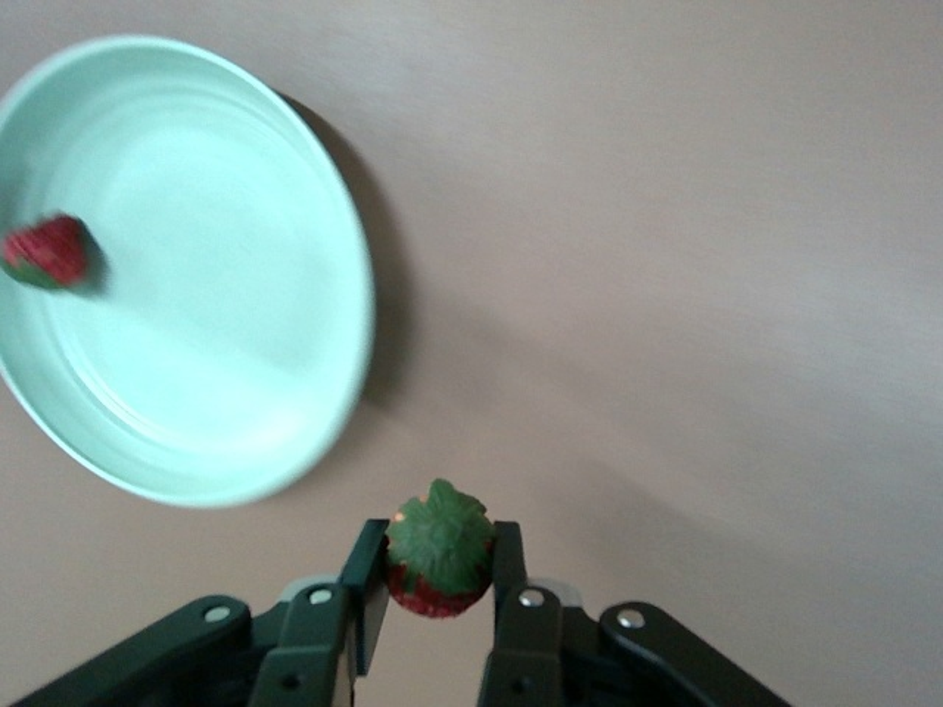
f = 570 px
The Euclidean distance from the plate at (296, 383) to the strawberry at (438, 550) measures 0.14m.
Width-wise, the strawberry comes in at 0.03m.
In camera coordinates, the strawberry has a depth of 0.14m.
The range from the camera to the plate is 0.26m.
